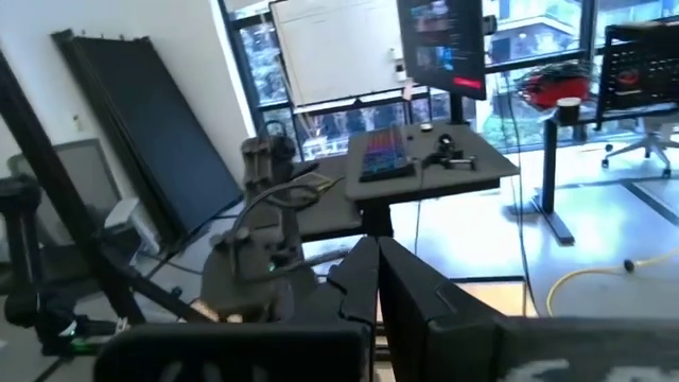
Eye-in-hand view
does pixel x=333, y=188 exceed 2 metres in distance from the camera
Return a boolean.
False

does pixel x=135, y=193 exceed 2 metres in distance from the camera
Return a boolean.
True

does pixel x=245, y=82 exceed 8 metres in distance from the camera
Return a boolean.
False

